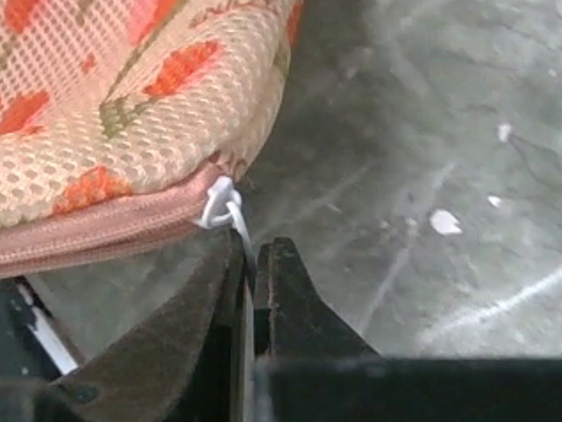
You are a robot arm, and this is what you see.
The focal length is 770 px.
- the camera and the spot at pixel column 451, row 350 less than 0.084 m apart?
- No.
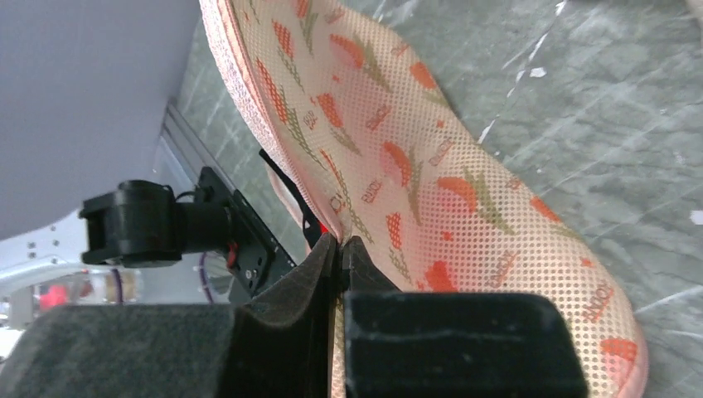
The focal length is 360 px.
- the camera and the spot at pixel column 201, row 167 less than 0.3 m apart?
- No.
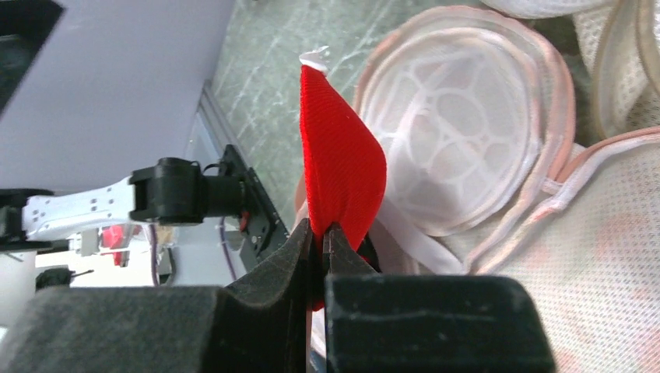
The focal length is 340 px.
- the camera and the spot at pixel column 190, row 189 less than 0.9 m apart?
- Yes.
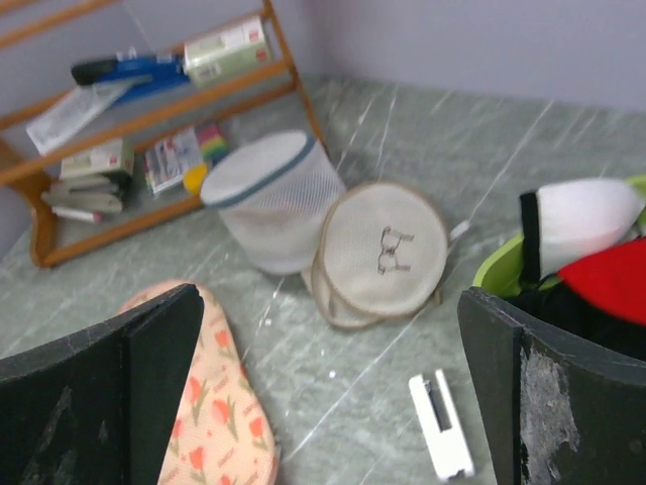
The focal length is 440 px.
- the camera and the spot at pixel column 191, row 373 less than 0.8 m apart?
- Yes.
